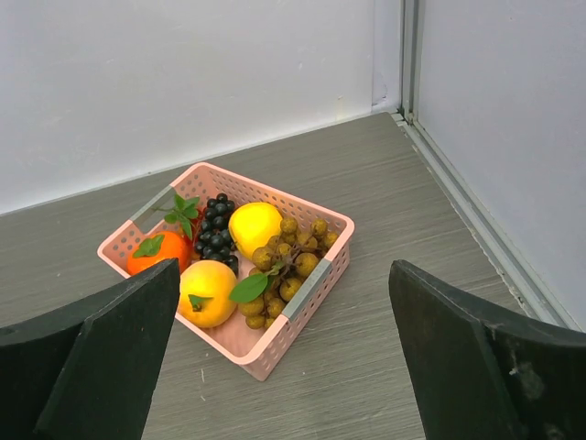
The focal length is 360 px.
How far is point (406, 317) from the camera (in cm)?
12.8
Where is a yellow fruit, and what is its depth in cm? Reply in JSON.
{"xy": [255, 222], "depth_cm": 47.3}
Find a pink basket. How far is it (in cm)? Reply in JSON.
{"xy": [257, 350], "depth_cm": 34.5}
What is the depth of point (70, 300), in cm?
54.6
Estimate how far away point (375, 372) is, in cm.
38.7
